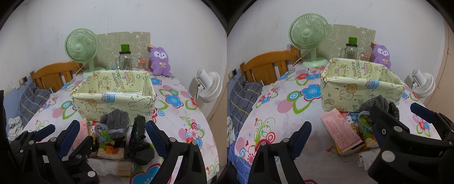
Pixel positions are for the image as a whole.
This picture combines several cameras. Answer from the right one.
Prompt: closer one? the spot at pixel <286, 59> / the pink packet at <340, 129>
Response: the pink packet at <340, 129>

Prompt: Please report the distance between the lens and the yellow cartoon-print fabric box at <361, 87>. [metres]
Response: 0.169 m

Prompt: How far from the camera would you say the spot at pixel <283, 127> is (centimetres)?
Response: 17.0 cm

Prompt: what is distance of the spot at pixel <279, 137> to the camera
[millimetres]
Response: 146 mm

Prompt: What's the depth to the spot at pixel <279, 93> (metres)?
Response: 0.264 m

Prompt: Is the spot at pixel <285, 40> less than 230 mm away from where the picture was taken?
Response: no

